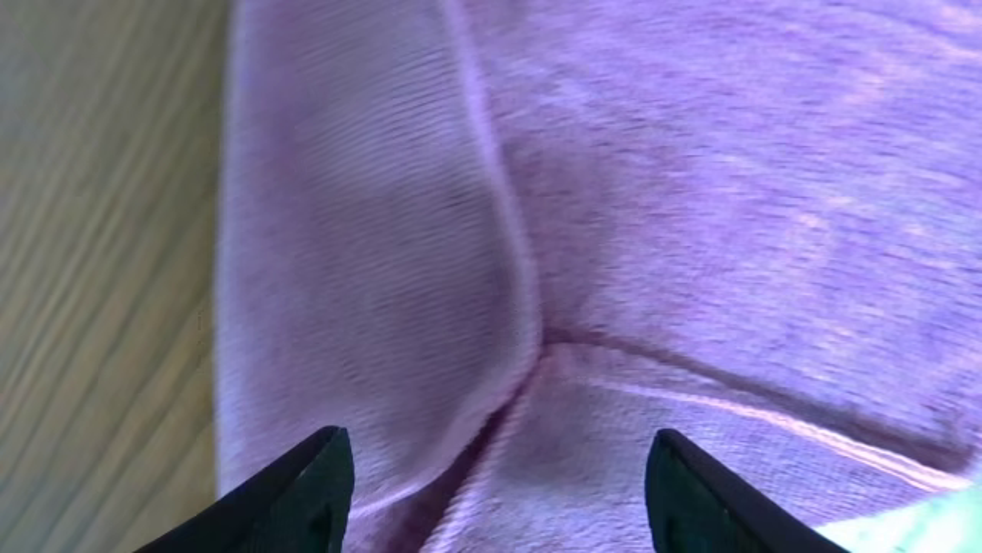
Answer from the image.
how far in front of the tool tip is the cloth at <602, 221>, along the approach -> About 0.056 metres
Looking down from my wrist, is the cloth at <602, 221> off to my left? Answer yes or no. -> No
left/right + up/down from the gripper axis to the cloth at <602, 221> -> Right: 0.029 metres; up: 0.027 metres
